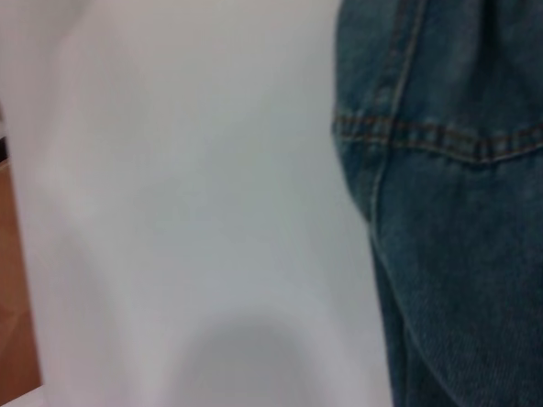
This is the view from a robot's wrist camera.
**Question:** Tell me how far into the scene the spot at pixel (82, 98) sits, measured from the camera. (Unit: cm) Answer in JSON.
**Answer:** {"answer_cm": 32.7}

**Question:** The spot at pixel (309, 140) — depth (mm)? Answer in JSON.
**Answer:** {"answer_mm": 267}

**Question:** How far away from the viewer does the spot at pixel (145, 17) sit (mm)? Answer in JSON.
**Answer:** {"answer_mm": 328}

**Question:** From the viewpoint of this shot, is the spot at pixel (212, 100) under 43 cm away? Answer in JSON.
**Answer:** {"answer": true}

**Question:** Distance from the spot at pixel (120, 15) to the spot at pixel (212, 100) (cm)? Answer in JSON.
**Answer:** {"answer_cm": 9.3}

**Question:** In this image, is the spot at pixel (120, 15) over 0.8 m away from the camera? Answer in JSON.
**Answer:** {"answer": false}

